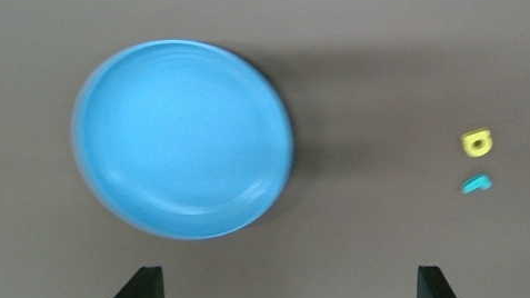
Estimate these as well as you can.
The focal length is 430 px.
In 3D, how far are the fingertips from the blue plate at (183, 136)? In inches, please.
~11.2 in
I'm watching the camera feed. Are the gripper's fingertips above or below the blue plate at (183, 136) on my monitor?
below
